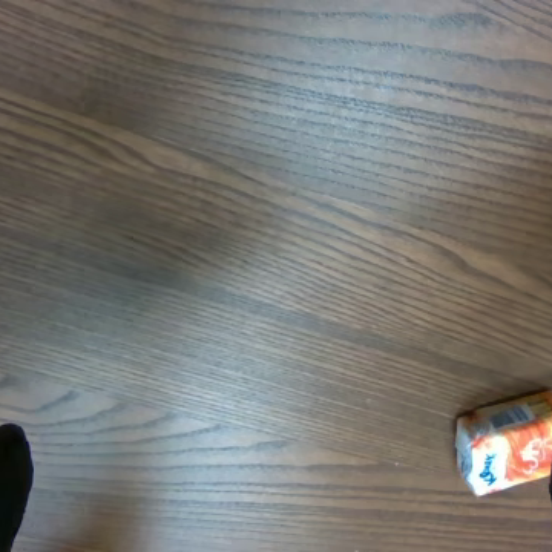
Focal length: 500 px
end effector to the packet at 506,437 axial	17.3 cm
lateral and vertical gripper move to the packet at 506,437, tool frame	14.6 cm right, 16.3 cm down
